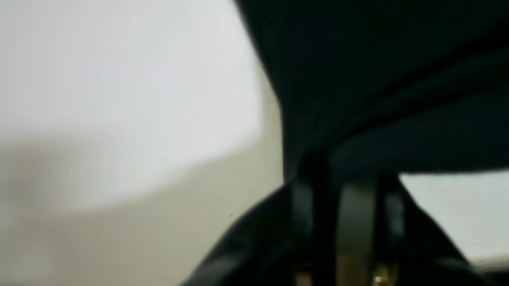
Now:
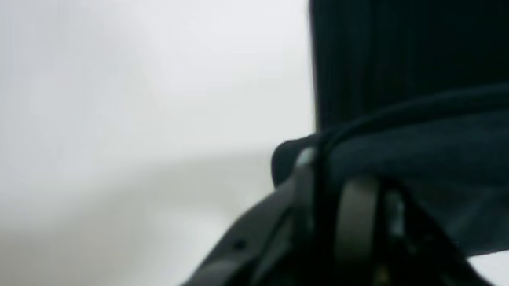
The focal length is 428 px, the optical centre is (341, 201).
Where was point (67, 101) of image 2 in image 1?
out of view
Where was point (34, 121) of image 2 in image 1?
out of view
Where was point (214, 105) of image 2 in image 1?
out of view
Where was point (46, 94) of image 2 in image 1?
out of view
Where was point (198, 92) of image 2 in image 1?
out of view
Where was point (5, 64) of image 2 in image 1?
out of view
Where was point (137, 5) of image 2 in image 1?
out of view
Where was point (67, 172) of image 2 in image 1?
out of view
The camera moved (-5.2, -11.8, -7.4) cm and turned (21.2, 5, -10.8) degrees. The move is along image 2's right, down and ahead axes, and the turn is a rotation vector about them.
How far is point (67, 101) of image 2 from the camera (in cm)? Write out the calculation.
Same point in image 1: out of view, so can't triangulate
Depth: about 30.6 cm
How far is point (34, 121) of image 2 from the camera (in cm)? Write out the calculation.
Same point in image 1: out of view, so can't triangulate
Depth: about 31.7 cm
